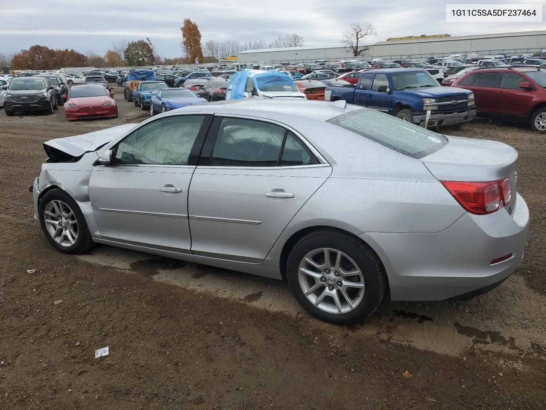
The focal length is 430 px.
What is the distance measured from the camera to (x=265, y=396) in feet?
8.52

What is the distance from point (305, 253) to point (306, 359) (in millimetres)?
726

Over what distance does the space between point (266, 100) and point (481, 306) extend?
2.55m

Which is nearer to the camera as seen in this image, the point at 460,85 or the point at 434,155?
the point at 434,155

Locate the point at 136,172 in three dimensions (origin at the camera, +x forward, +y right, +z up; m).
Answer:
(3.94, -1.25, 0.29)

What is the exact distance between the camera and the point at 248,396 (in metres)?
2.61

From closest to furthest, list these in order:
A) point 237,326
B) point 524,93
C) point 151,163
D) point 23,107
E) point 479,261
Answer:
point 479,261
point 237,326
point 151,163
point 524,93
point 23,107

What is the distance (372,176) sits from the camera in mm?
2920

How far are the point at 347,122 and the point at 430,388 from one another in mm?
1971

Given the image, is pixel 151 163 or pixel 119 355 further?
pixel 151 163

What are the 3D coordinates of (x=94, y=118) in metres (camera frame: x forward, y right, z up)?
(16.84, -7.01, 3.37)

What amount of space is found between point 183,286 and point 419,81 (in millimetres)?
10346

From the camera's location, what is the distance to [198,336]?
3.21m

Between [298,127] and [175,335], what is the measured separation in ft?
5.99

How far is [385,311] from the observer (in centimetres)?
344

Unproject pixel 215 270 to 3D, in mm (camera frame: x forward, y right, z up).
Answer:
(4250, -567, -651)

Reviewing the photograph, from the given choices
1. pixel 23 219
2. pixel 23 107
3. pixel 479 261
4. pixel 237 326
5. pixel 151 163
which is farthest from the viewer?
pixel 23 107

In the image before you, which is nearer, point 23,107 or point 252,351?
point 252,351

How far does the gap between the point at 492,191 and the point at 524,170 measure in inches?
223

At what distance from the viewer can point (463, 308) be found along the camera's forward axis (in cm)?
345

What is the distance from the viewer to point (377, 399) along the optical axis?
2.54 m

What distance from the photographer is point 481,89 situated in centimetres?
1209

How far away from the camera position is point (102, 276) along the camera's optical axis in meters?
4.14
